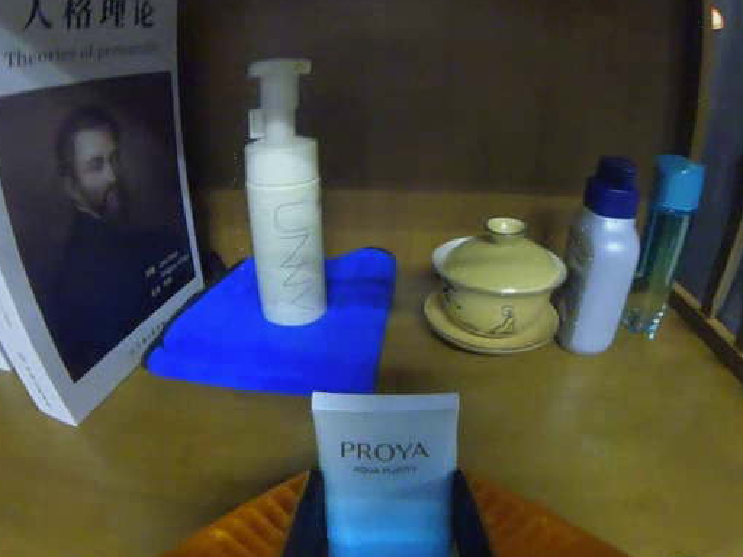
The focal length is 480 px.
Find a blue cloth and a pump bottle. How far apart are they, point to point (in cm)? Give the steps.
Blue cloth: at (286, 340), depth ≈ 27.2 cm
Pump bottle: at (285, 209), depth ≈ 26.1 cm
Gap across the image ≈ 8.6 cm
Depth gap = 27.2 - 26.1 = 1.1 cm
Distance = √(gap across the image² + depth gap²) = √(8.6² + 1.1²) = 8.7 cm
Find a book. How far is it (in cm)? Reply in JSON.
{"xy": [70, 173], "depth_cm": 19.6}
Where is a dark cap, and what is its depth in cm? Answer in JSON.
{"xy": [611, 195], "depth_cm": 24.1}
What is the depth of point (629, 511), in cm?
17.1
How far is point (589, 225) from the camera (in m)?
0.256
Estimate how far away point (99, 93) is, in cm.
20.2
